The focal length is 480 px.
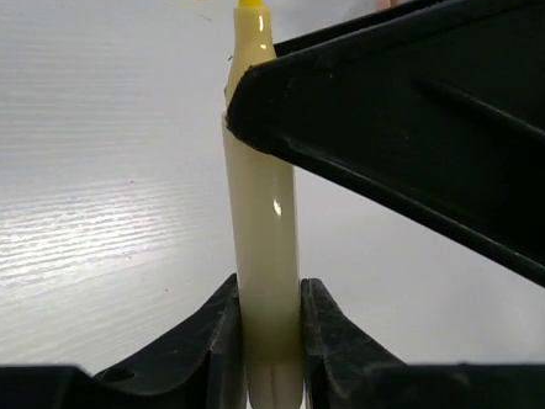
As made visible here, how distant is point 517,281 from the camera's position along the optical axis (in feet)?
1.74

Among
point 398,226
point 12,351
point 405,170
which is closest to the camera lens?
point 405,170

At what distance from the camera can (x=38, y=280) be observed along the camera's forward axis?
23.5 cm

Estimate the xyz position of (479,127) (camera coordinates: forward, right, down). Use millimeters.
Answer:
(85, 37, -14)

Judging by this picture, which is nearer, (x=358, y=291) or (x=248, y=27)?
(x=248, y=27)

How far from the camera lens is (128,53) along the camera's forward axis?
32.4cm

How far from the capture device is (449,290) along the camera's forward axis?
44.1 cm

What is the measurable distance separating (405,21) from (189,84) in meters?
0.28

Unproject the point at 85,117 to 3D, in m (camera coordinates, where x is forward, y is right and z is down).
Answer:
(0.286, -0.107, -0.050)

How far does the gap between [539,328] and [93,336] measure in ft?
1.60

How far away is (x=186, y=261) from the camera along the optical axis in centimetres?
28.7

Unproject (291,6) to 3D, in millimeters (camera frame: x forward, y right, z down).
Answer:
(465, 19, -186)

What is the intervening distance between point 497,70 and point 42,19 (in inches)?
11.31

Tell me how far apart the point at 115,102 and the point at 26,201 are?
8.6 centimetres

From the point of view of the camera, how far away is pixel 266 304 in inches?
4.50

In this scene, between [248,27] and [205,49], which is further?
[205,49]

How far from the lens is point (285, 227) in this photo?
11.5 centimetres

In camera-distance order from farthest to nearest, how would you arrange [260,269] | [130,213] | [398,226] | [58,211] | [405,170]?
[398,226] > [130,213] > [58,211] > [260,269] > [405,170]

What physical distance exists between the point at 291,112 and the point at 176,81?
270 millimetres

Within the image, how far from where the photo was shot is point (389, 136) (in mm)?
87

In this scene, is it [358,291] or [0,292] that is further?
[358,291]

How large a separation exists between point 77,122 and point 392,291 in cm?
26.5

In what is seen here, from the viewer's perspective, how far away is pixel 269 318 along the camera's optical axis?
0.373 ft
